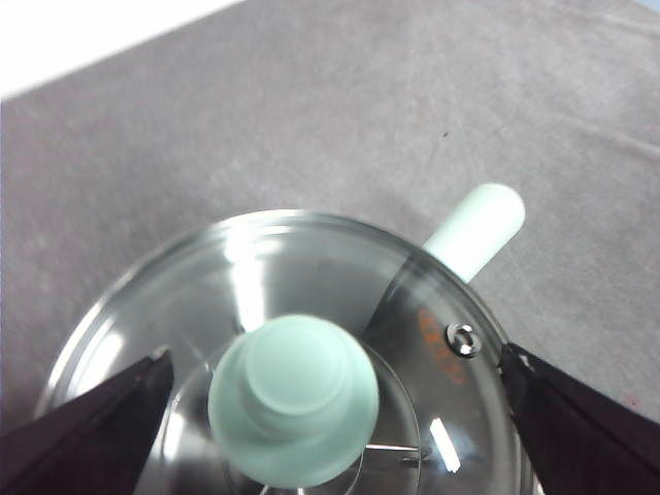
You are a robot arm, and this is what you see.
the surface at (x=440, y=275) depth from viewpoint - 18 cm
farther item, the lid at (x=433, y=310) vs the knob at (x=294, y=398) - the lid
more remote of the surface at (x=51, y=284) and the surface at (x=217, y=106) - the surface at (x=217, y=106)
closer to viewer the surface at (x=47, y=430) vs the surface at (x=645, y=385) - the surface at (x=47, y=430)
